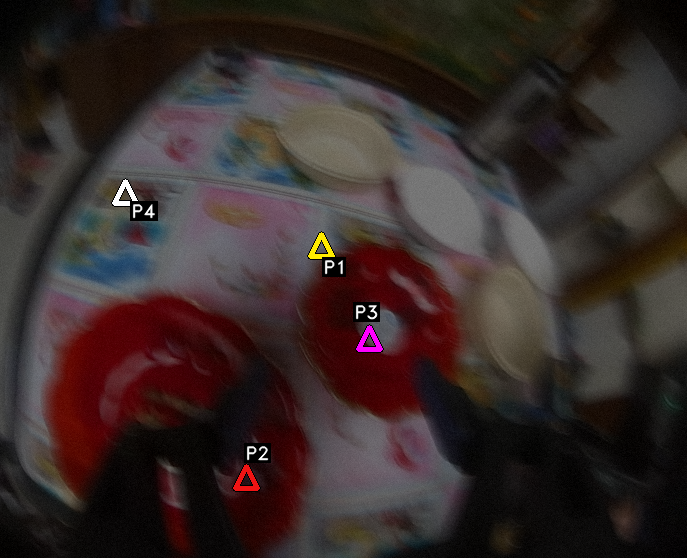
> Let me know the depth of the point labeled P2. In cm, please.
Measured from the camera, the point labeled P2 is 15.2 centimeters away.
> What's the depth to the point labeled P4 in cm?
The point labeled P4 sits 20.4 centimeters from the camera.
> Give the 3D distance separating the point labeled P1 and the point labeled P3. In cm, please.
The distance of the point labeled P1 from the point labeled P3 is about 10.4 centimeters.
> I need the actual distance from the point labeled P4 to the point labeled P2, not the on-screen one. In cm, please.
The direct distance between the point labeled P4 and the point labeled P2 works out to 30.6 centimeters.
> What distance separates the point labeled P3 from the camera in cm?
The point labeled P3 appears at a camera distance of 24.5 centimeters.
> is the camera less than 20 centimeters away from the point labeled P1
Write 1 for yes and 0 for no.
0
